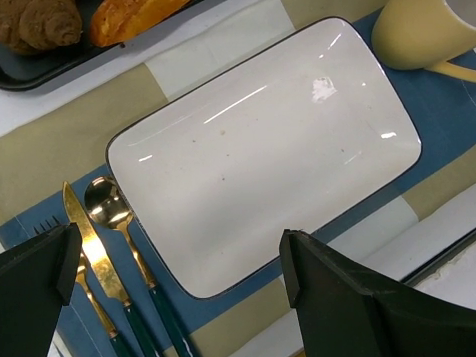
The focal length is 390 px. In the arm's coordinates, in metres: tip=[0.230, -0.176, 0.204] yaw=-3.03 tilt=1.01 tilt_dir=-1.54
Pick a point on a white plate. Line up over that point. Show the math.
White plate: at (277, 145)
Going straight down, the gripper lands at: (160, 240)
Gap right in the picture ≈ 0.103 m
Gap up in the picture ≈ 0.085 m
Picture right, in the arm's axes = (cos(yaw), sin(yaw)) = (cos(-3.03), sin(-3.03)) = (-0.994, -0.111)
Picture up, in the arm's axes = (-sin(yaw), cos(yaw)) = (0.111, -0.994)
Move = gap right × picture right + gap up × picture up = 0.103 × (-0.994, -0.111) + 0.085 × (0.111, -0.994) = (-0.093, -0.096) m
Target = tip + move = (0.230, -0.176) + (-0.093, -0.096) = (0.137, -0.272) m
Distance to move = √((-0.093)² + (-0.096)²) = 0.134 m
Lined up before the move (within 0.02 m)? 0.134 ≥ 0.02, so no
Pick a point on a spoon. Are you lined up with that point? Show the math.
Spoon: at (106, 205)
Going straight down, the gripper lands at: (160, 240)
Gap right in the picture ≈ -0.044 m
Gap up in the picture ≈ 0.029 m
Picture right, in the arm's axes = (cos(yaw), sin(yaw)) = (cos(-3.03), sin(-3.03)) = (-0.994, -0.111)
Picture up, in the arm's axes = (-sin(yaw), cos(yaw)) = (0.111, -0.994)
Move = gap right × picture right + gap up × picture up = -0.044 × (-0.994, -0.111) + 0.029 × (0.111, -0.994) = (0.047, -0.024) m
Target = tip + move = (0.230, -0.176) + (0.047, -0.024) = (0.277, -0.200) m
Distance to move = √(0.047² + (-0.024)²) = 0.053 m
Lined up (within 0.02 m)? 0.053 ≥ 0.02, so no
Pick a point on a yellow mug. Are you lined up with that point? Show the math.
Yellow mug: at (448, 20)
Going straight down, the gripper lands at: (160, 240)
Gap right in the picture ≈ 0.203 m
Gap up in the picture ≈ 0.158 m
Picture right, in the arm's axes = (cos(yaw), sin(yaw)) = (cos(-3.03), sin(-3.03)) = (-0.994, -0.111)
Picture up, in the arm's axes = (-sin(yaw), cos(yaw)) = (0.111, -0.994)
Move = gap right × picture right + gap up × picture up = 0.203 × (-0.994, -0.111) + 0.158 × (0.111, -0.994) = (-0.184, -0.180) m
Target = tip + move = (0.230, -0.176) + (-0.184, -0.180) = (0.046, -0.356) m
Distance to move = √((-0.184)² + (-0.180)²) = 0.257 m
Lined up (within 0.02 m)? 0.257 ≥ 0.02, so no
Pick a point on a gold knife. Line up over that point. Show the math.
Gold knife: at (95, 250)
Going straight down, the gripper lands at: (160, 240)
Gap right in the picture ≈ -0.053 m
Gap up in the picture ≈ -0.008 m
Picture right, in the arm's axes = (cos(yaw), sin(yaw)) = (cos(-3.03), sin(-3.03)) = (-0.994, -0.111)
Picture up, in the arm's axes = (-sin(yaw), cos(yaw)) = (0.111, -0.994)
Move = gap right × picture right + gap up × picture up = -0.053 × (-0.994, -0.111) + (-0.008) × (0.111, -0.994) = (0.052, 0.014) m
Target = tip + move = (0.230, -0.176) + (0.052, 0.014) = (0.282, -0.162) m
Distance to move = √(0.052² + 0.014²) = 0.054 m
Lined up before the move (within 0.02 m)? 0.054 ≥ 0.02, so no
